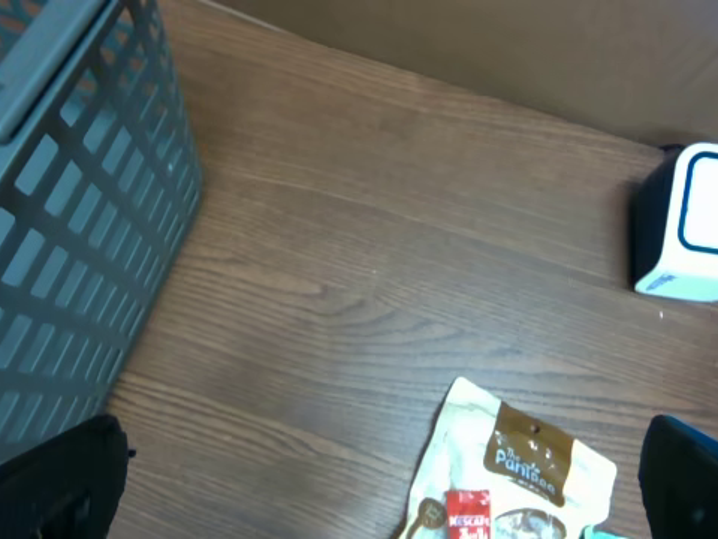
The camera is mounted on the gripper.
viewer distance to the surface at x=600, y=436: 40.8 centimeters
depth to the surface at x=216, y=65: 50.7 centimeters
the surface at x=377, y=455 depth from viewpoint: 39.8 centimeters
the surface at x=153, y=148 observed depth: 30.8 centimeters
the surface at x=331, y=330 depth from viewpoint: 42.7 centimeters
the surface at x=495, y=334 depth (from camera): 43.2 centimeters
